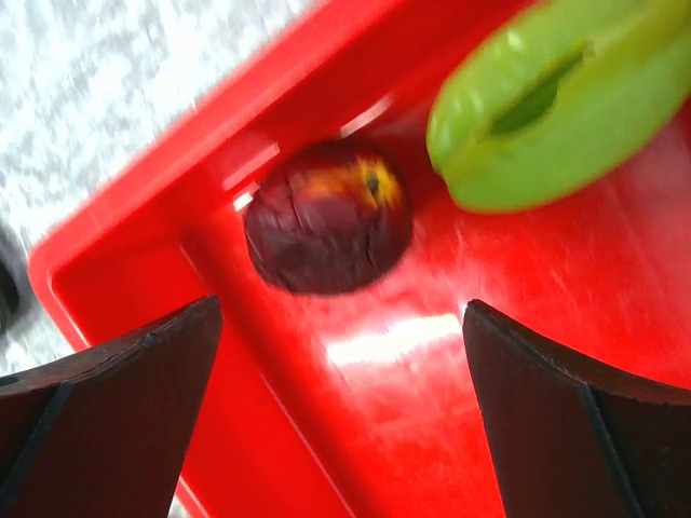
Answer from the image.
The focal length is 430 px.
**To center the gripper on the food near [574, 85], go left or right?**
Right.

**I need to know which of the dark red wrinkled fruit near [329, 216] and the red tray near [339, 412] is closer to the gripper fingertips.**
The dark red wrinkled fruit.

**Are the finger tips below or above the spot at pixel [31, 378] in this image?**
Above.

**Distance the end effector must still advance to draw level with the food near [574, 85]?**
Roughly 1.4 inches.

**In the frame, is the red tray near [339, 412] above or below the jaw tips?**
Below.

